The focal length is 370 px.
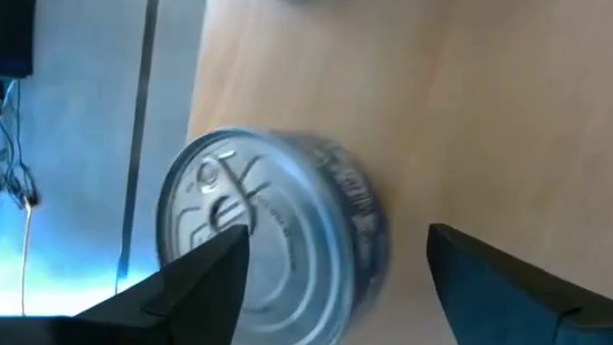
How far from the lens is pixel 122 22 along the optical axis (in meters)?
1.582

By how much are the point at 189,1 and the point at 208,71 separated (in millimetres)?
1378

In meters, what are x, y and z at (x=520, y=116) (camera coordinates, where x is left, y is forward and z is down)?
(-0.061, 0.105, -0.016)

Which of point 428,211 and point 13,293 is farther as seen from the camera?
point 13,293

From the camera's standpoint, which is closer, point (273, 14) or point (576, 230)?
point (576, 230)

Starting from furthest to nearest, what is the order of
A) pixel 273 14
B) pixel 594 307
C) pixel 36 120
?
1. pixel 36 120
2. pixel 273 14
3. pixel 594 307

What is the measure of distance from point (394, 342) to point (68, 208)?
2.233 m

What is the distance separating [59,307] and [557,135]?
8.622ft

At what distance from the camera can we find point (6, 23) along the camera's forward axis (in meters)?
1.952

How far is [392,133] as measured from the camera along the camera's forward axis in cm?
12.5

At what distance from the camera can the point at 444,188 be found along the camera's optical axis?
0.386ft

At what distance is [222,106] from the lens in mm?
164

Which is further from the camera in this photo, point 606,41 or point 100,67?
point 100,67

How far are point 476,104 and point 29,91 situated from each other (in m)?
2.563

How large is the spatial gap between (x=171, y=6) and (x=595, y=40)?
155.9 centimetres

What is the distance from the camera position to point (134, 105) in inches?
62.07

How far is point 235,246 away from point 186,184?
0.176ft

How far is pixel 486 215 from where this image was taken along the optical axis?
0.112 meters

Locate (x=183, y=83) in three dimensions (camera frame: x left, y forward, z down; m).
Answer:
(0.465, 1.407, -0.335)

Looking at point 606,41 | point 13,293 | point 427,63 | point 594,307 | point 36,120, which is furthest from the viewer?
point 13,293

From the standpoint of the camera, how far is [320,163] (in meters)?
0.119

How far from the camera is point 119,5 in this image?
1.578 m

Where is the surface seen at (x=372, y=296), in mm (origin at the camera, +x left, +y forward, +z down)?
(-24, 133, 44)
